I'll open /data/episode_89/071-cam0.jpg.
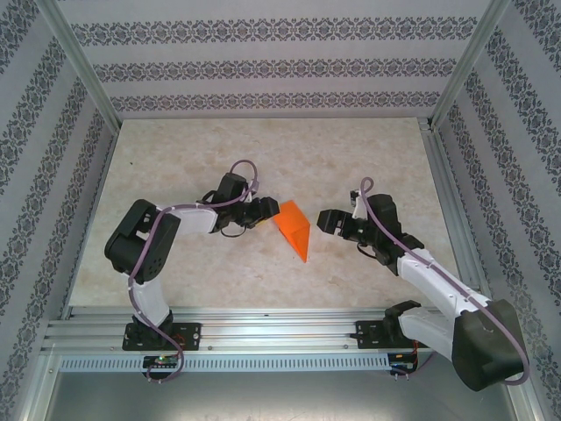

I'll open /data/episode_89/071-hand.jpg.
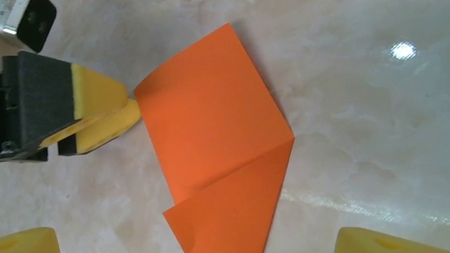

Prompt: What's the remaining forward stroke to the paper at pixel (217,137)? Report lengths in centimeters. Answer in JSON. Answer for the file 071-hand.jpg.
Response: {"estimate_cm": 13.3}

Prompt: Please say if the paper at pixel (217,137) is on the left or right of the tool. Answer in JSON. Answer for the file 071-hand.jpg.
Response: {"estimate": "right"}

